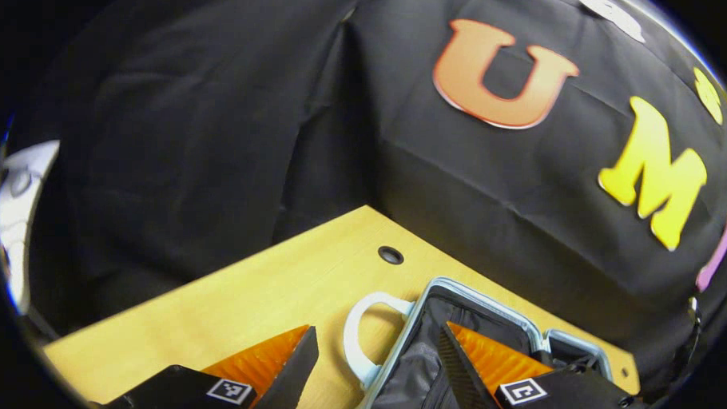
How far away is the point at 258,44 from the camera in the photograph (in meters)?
0.383

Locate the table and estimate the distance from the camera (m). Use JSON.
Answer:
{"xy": [260, 297], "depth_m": 0.248}

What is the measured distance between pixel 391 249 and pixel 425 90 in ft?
1.245

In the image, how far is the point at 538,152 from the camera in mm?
402

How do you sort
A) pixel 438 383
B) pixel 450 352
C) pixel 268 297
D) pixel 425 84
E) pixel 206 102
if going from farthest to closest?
pixel 425 84 > pixel 206 102 > pixel 268 297 > pixel 438 383 > pixel 450 352

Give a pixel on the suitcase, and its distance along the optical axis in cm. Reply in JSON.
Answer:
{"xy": [419, 377], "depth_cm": 17.4}

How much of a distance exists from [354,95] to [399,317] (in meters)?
0.516

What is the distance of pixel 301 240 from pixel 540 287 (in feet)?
1.692

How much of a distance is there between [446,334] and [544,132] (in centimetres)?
48.1

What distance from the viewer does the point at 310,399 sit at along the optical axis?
6.19 inches

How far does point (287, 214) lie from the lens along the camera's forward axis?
0.679 m

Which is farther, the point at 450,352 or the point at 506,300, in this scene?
the point at 506,300

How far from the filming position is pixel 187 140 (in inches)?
15.98

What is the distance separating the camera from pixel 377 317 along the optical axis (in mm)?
284

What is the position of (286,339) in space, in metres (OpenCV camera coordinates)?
(-0.043, 0.079, 0.112)

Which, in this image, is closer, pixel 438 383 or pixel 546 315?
pixel 438 383

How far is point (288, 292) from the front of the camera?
10.72 inches

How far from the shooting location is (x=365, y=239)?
45.3 centimetres

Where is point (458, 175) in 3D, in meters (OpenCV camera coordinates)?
(0.190, -0.069, 0.481)
